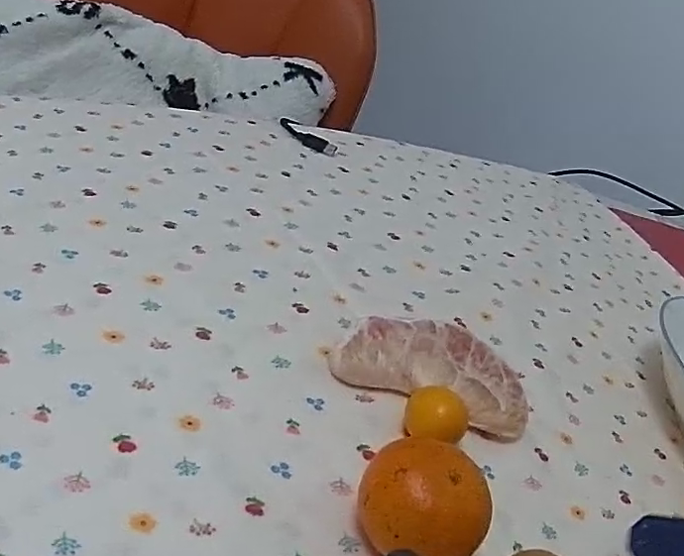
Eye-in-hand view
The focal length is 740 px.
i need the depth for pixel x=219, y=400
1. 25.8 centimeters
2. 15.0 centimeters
1. 25.8 centimeters
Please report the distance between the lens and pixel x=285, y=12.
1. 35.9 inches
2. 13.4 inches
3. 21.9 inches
1. 35.9 inches
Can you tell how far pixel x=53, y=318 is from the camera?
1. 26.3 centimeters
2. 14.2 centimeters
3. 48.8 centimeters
1. 26.3 centimeters
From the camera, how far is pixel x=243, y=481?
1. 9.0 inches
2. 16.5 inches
1. 9.0 inches
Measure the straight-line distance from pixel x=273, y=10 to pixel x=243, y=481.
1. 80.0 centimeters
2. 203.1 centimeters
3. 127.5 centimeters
1. 80.0 centimeters
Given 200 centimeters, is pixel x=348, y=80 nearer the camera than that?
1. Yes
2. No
1. Yes
